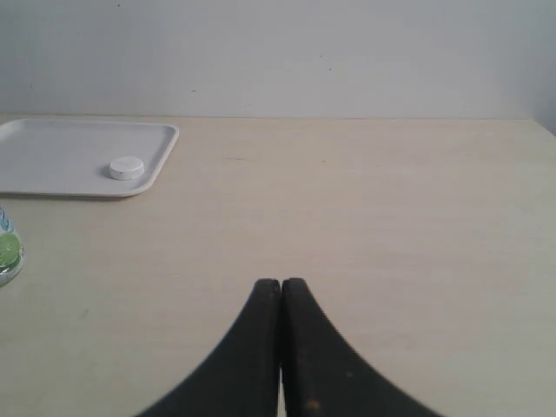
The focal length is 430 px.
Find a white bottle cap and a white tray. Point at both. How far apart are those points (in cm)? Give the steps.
White bottle cap: at (126, 167), depth ≈ 52.4 cm
White tray: at (52, 156), depth ≈ 56.6 cm
Difference in the image plane ≈ 11.2 cm
Depth difference = 56.6 - 52.4 = 4.2 cm
Distance = √(difference in the image plane² + depth difference²) = √(11.2² + 4.2²) = 12.0 cm
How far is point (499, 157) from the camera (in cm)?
59.0
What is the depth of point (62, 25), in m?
0.621
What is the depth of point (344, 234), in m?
0.443
